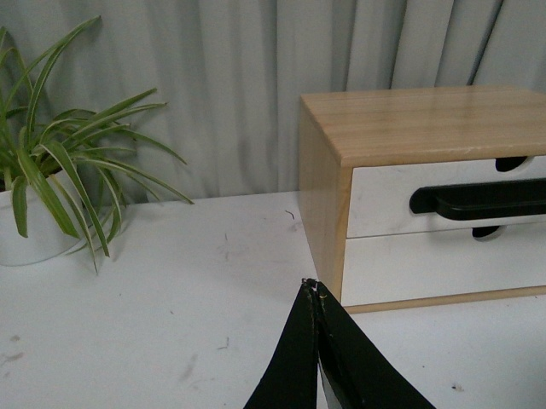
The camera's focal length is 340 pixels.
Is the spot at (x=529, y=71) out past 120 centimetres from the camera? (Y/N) N
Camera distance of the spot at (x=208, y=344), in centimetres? 38.7 centimetres
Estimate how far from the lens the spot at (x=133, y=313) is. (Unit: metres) 0.430 metres
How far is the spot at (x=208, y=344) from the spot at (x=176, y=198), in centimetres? 34.9 centimetres
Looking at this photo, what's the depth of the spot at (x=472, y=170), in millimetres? 324 millimetres
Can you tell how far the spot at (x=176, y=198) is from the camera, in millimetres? 665 millimetres
